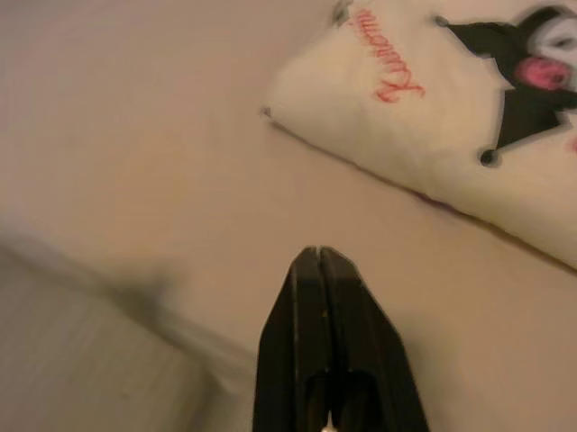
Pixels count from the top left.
* **range to the surface at [200, 227] (cm):** 43
* **the surface at [330, 184] camera distance (cm):** 45
* **the surface at [455, 251]/the surface at [298, 342] farther from lens:** surface at [455, 251]
* **the surface at [554, 211] depth (from camera) (cm):** 32
* **real distance the surface at [554, 211] to the surface at [200, 227] (cm):** 35
